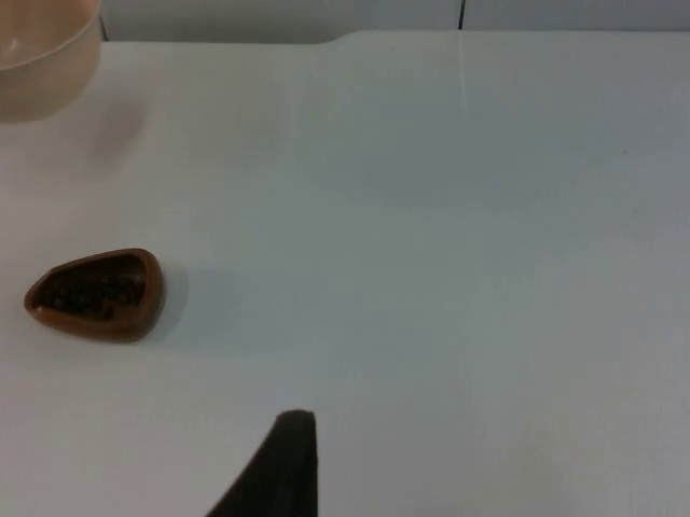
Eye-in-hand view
For the point at [623, 388] versus the point at [395, 129], the deeper object is the point at [395, 129].
From where the picture was taken, the point at [622, 345] is about 17.8 in away.
From the lens, the point at [496, 264] is about 19.8 in away.
The Euclidean distance from the point at [496, 264] to the point at [121, 383] measures 11.2 in.
In the real scene, the point at [576, 209] and the point at [388, 126] are separated by 7.4 in, point to point.
The point at [121, 383] is at a depth of 17.4 in.
The point at [576, 209] lies at roughly 21.2 in from the camera.
Along the camera's viewing axis, the point at [388, 126] is 24.2 in out.
